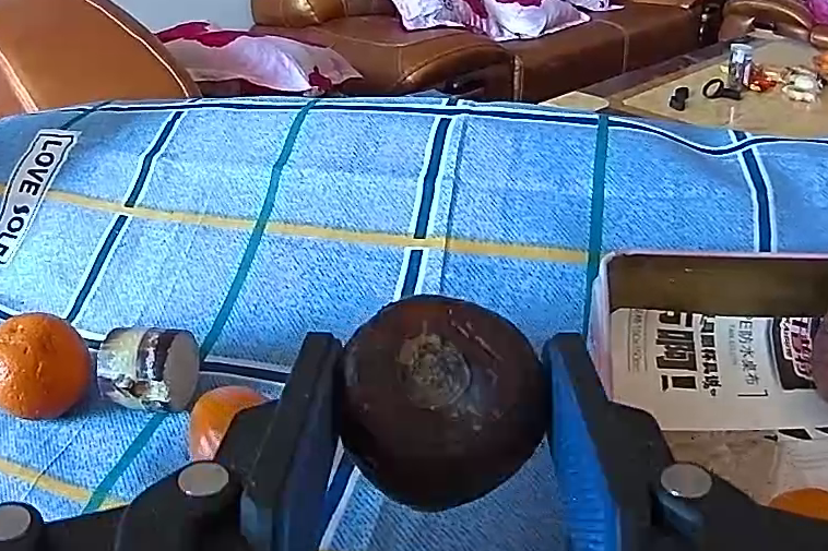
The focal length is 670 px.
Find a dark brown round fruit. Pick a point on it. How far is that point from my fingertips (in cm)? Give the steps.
Where the fingertips would meet: pixel (442, 362), depth ≈ 12.9 cm
Dark brown round fruit: pixel (444, 388), depth ≈ 10.1 cm
Forward = object depth − fingertip depth = 10.1 − 12.9 = -2.8 cm
Right of the fingertips ≈ 0.0 cm
Down from the fingertips ≈ -0.3 cm
Straight-line distance = √(forward² + right² + down²) = √((-2.8)² + 0.0² + (-0.3)²) = 2.8 cm
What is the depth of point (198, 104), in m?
0.38
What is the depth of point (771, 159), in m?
0.30
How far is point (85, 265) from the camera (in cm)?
30.5
